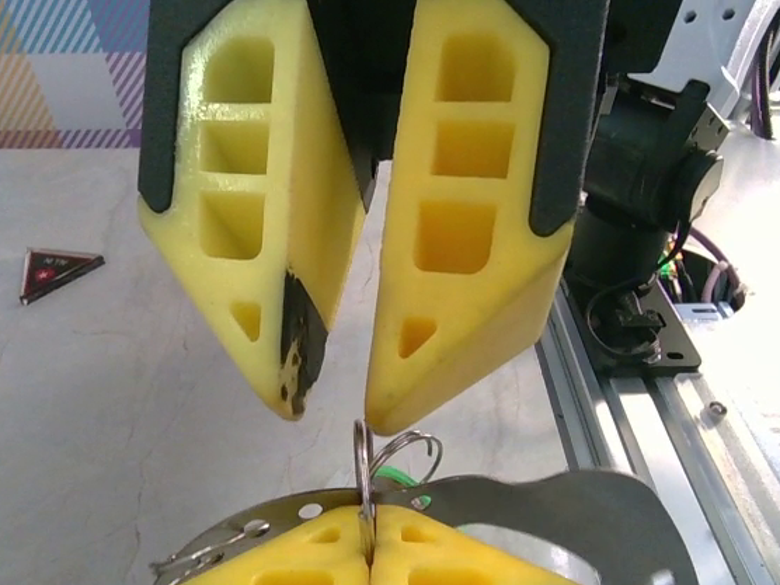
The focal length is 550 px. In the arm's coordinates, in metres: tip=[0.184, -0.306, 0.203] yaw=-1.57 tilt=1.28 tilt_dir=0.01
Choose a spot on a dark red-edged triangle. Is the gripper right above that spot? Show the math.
Dark red-edged triangle: pixel (52, 268)
Where the gripper would land: below the image
Offset right in the image: about -0.259 m
Offset up in the image: about 0.316 m
Image right, in the arm's axes = (cos(yaw), sin(yaw)) = (cos(-1.57), sin(-1.57)) = (0.001, -1.000)
Image up, in the arm's axes = (-sin(yaw), cos(yaw)) = (1.000, 0.001)
Move = offset right * image right + offset up * image up = -0.259 * (0.001, -1.000) + 0.316 * (1.000, 0.001) = (0.316, 0.259) m
Goal = tip + move = (0.184, -0.306) + (0.316, 0.259) = (0.500, -0.047) m
Distance to move = sqrt(0.316^2 + 0.259^2) = 0.409 m
Lined up (within 0.02 m)? 0.409 >= 0.02, so no
